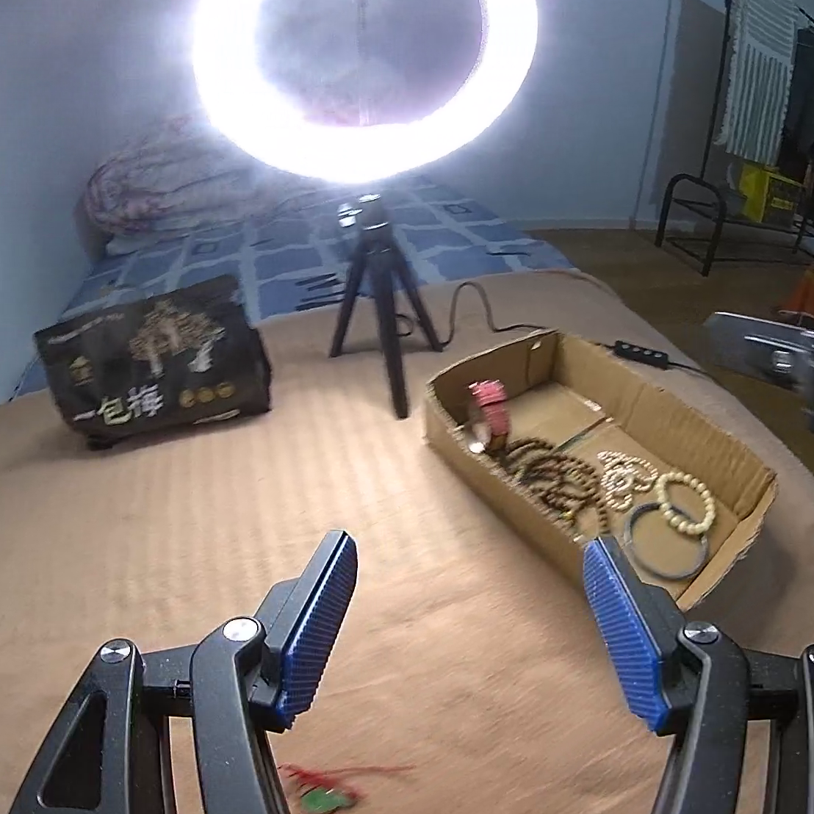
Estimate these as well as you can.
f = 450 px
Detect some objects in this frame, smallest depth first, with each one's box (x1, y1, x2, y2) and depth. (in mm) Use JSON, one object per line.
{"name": "beaded bracelet", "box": [658, 472, 716, 537], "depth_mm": 325}
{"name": "pink bracelet", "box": [469, 381, 510, 453], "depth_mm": 347}
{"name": "black snack bag", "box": [35, 275, 272, 448], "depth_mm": 357}
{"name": "black tripod", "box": [330, 195, 443, 419], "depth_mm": 379}
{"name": "cardboard box", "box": [425, 332, 777, 610], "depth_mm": 456}
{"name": "yellow box", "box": [738, 162, 803, 227], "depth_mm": 1600}

